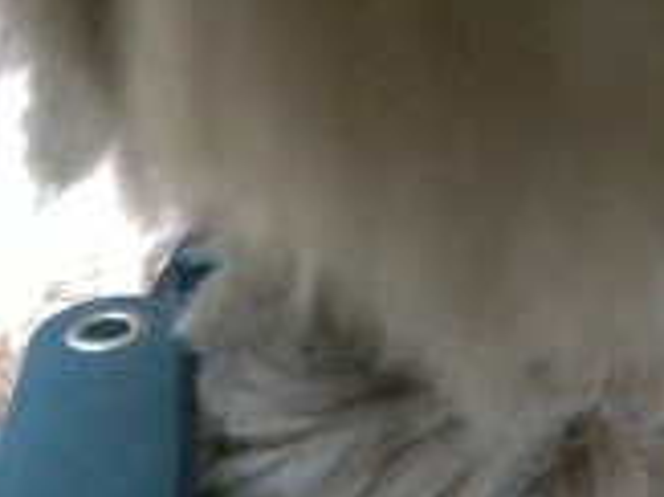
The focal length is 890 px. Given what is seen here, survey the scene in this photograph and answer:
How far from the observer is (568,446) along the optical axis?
7.4 centimetres

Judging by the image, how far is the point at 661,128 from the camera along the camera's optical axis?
0.204 feet

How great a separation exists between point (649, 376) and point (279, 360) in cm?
3.1

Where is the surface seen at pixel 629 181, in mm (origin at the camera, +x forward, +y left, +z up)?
(65, -23, 5)

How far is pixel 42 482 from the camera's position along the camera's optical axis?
0.211 ft

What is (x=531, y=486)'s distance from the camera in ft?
0.24

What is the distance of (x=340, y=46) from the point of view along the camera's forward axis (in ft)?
0.21

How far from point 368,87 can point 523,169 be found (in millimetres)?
13

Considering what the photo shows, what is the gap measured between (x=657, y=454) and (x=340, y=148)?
0.123 ft

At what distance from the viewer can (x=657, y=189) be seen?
65mm

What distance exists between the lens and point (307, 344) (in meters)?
0.08

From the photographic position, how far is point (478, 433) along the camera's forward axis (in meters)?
0.07

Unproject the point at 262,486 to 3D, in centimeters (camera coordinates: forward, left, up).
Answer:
(7.4, 0.5, -1.9)

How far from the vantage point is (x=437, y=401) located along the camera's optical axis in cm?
7.5

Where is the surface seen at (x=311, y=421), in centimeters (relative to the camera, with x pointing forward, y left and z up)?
(7.5, 0.1, -1.4)
